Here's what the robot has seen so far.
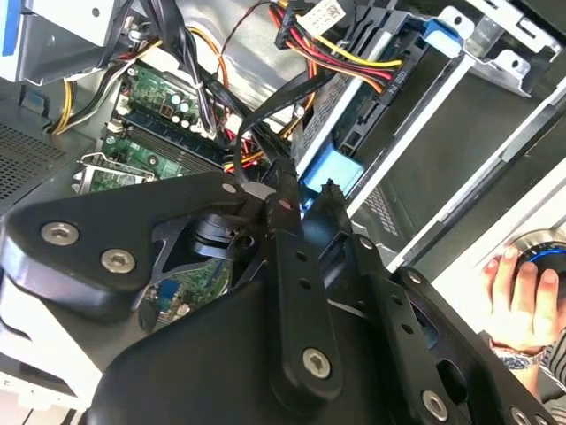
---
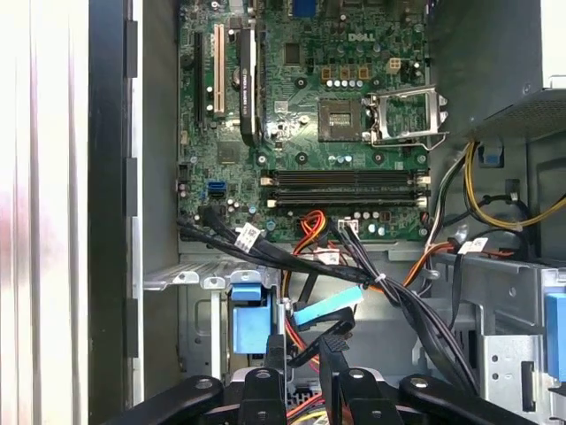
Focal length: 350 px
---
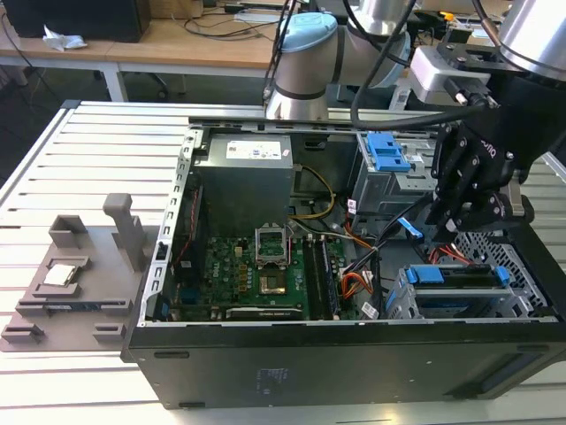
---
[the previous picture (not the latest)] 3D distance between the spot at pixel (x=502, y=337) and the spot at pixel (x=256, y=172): 24 cm
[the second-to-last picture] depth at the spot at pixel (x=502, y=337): 20 cm
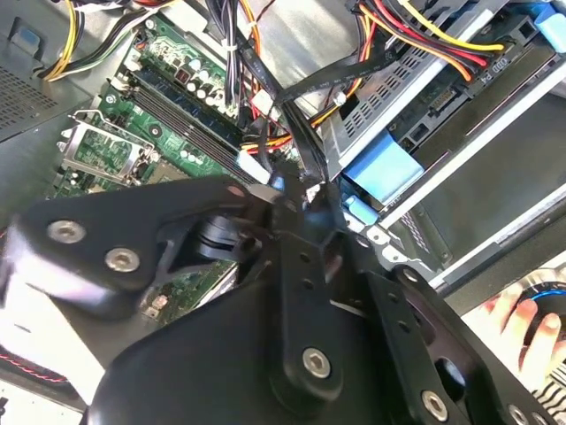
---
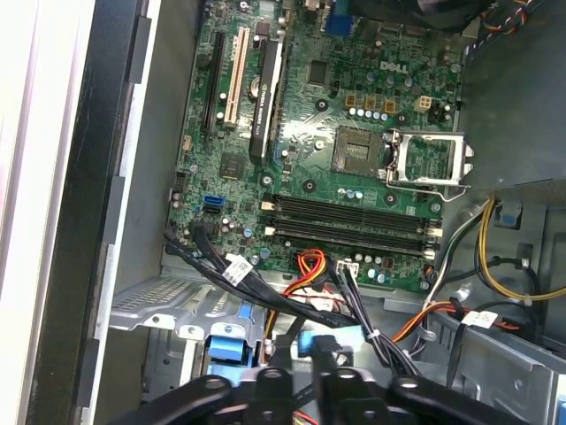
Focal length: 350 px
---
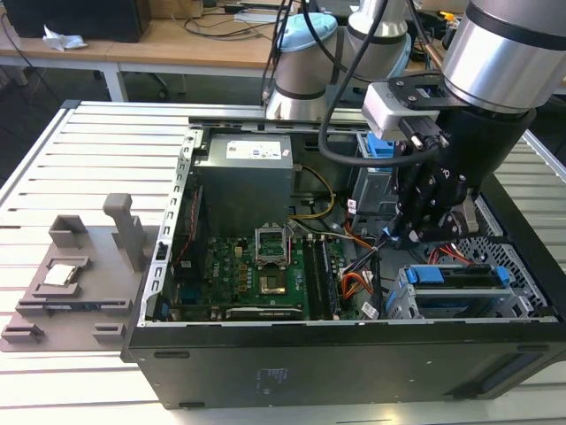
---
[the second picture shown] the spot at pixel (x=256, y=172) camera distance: 34 cm
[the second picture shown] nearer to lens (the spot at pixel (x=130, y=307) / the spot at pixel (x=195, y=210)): The spot at pixel (x=130, y=307)
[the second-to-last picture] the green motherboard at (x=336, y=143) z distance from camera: 32 cm
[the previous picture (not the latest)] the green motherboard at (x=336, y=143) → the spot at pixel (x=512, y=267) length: 21 cm
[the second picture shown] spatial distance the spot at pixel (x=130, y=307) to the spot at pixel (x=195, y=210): 16 cm
